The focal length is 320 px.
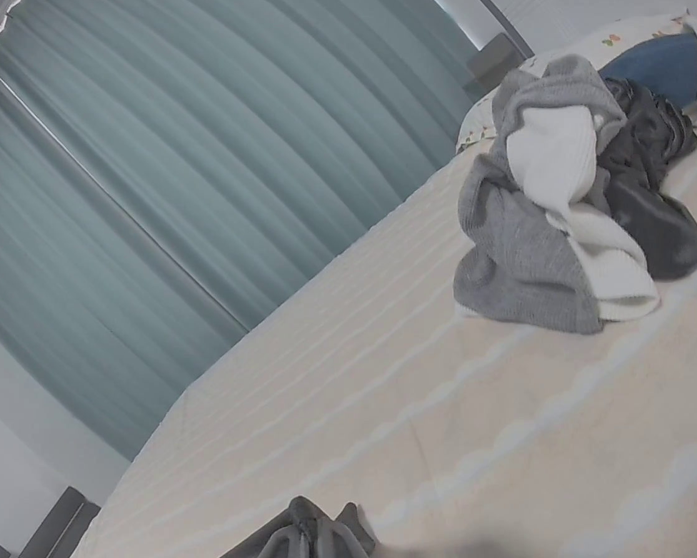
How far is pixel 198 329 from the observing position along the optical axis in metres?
1.611

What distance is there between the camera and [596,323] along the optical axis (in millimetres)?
183

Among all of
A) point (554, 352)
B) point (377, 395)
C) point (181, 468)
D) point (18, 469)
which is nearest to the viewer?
point (554, 352)

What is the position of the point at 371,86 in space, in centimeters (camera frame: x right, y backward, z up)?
(11.7, -138.5, 85.1)

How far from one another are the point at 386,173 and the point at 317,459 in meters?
1.370

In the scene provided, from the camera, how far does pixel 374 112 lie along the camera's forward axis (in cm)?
141.1

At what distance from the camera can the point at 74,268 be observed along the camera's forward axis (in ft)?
4.855

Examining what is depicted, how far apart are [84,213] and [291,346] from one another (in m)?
1.566

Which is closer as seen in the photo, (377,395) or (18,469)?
(377,395)

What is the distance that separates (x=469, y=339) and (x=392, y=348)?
101 millimetres

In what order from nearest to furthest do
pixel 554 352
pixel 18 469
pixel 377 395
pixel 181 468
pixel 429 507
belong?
1. pixel 429 507
2. pixel 554 352
3. pixel 377 395
4. pixel 181 468
5. pixel 18 469

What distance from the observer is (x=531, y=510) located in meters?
0.122

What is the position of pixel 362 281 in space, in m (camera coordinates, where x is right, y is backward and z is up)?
(0.029, -0.692, -0.005)

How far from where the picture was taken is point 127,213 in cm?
144.2

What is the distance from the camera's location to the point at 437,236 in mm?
570

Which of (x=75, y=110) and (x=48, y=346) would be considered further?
(x=48, y=346)

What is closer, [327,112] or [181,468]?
[181,468]

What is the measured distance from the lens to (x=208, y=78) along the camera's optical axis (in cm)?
131.9

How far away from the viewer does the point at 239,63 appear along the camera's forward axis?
4.316 feet

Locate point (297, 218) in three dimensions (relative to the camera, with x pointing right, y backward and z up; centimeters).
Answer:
(-22.6, -150.0, 28.0)

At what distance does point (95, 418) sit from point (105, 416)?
109mm

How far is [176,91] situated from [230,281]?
95.2 cm

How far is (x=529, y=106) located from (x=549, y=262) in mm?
120
